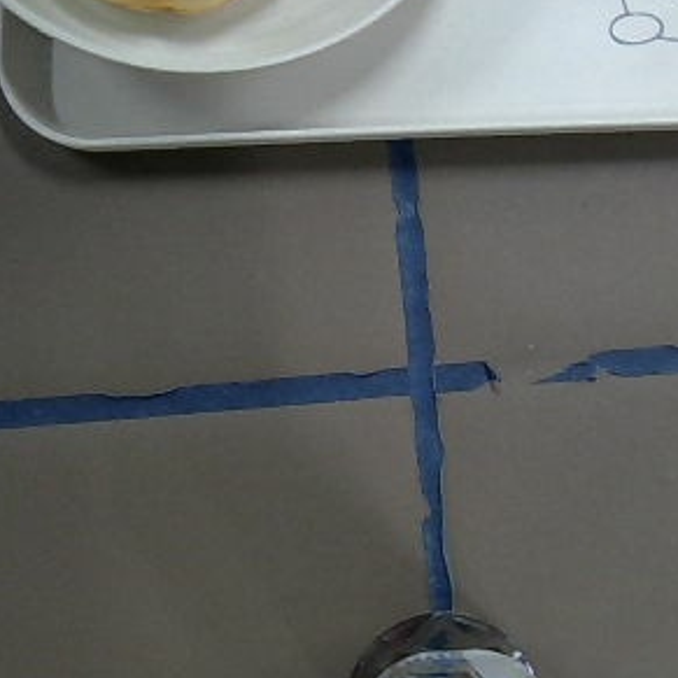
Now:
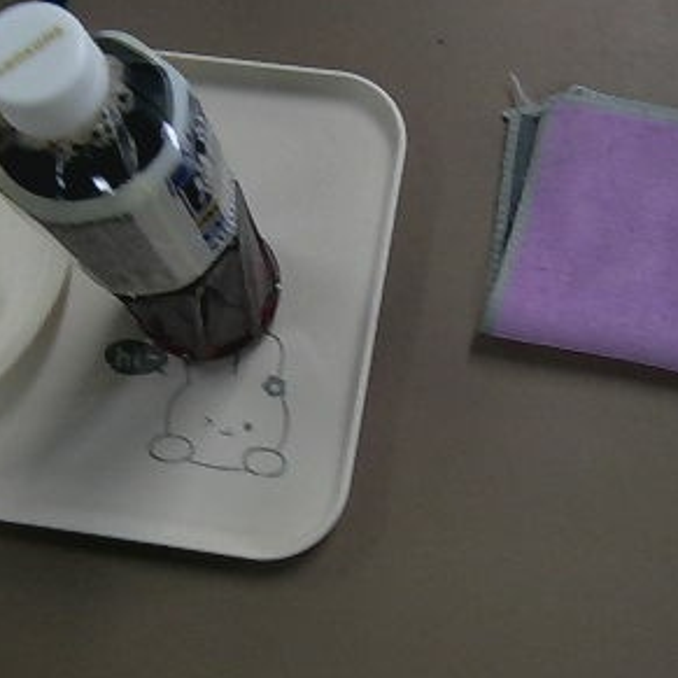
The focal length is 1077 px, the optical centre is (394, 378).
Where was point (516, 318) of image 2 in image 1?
out of view
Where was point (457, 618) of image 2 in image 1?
out of view
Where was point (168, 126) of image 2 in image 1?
out of view
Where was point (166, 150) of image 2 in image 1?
out of view
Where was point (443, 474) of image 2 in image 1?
out of view
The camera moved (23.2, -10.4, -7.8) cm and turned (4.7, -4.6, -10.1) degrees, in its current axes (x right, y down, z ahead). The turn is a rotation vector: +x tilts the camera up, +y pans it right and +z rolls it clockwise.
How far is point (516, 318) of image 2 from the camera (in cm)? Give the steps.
Same point in image 1: out of view, so can't triangulate
Estimated depth: about 45.0 cm
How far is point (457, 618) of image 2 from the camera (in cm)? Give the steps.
Same point in image 1: out of view, so can't triangulate
Estimated depth: about 44.4 cm
